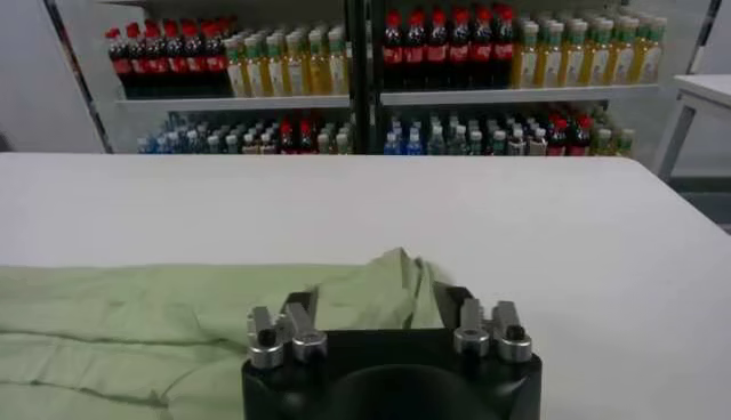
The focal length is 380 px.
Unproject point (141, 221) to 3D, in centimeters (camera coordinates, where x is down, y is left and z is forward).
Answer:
(1.4, 30.0, 48.7)

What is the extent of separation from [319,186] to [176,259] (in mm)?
215

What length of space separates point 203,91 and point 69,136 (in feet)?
4.320

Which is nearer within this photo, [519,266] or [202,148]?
[519,266]

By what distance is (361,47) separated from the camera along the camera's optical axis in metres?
1.142

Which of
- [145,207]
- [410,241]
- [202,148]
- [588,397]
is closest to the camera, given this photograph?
[588,397]

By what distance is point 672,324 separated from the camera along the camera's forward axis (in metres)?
0.311

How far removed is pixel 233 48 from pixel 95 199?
2.986 ft

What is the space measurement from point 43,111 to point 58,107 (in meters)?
0.096

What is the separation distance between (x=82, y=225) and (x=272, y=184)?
24.9cm

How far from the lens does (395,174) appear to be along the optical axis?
0.575 meters

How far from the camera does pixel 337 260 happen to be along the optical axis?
402 mm

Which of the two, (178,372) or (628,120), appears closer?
(178,372)

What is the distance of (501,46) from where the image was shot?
1200mm

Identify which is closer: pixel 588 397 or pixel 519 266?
pixel 588 397

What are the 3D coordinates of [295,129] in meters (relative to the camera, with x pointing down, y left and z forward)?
(-0.313, 0.284, 1.428)

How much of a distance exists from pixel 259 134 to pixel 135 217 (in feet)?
3.409

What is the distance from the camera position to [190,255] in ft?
1.382

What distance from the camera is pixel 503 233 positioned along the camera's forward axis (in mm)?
431

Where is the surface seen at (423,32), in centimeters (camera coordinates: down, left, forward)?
(-58.7, -17.6, 122.1)

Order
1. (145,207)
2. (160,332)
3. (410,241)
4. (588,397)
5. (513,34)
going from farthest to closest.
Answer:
(513,34), (145,207), (410,241), (160,332), (588,397)

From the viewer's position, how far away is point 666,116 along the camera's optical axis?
4.005 ft

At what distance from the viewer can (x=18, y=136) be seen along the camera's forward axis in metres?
2.123
